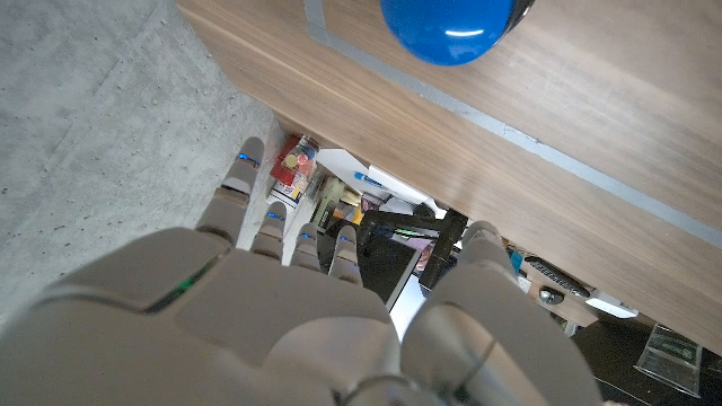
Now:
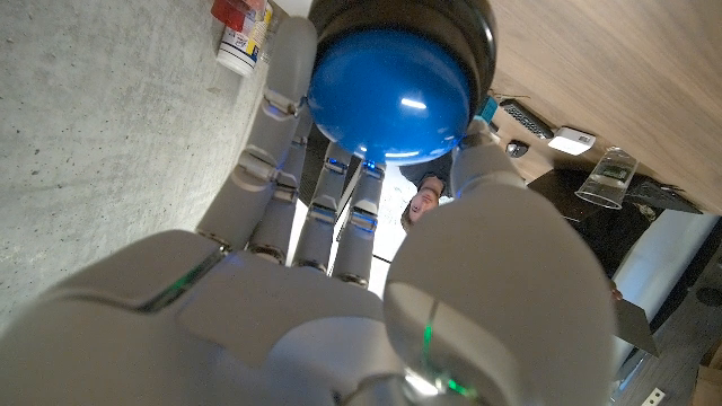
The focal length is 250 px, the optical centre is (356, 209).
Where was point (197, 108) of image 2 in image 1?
[241, 239]
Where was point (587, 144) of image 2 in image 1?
[631, 312]
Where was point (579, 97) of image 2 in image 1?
[607, 282]
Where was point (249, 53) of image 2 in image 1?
[294, 198]
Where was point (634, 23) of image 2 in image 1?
[644, 250]
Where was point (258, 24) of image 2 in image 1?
[303, 180]
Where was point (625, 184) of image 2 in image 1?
[695, 365]
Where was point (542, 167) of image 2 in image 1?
[583, 315]
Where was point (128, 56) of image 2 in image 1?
[198, 213]
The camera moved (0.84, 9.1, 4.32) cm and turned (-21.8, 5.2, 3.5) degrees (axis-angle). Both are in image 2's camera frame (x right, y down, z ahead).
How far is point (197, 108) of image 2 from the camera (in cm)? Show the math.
In image 1: (241, 239)
Lens distortion: small, but non-square pixels can throw off triangulation
Depth by eye ≈ 80.1 cm
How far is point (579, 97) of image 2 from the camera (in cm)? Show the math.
In image 1: (607, 282)
Lens distortion: small, but non-square pixels can throw off triangulation
Depth by eye ≈ 41.8 cm
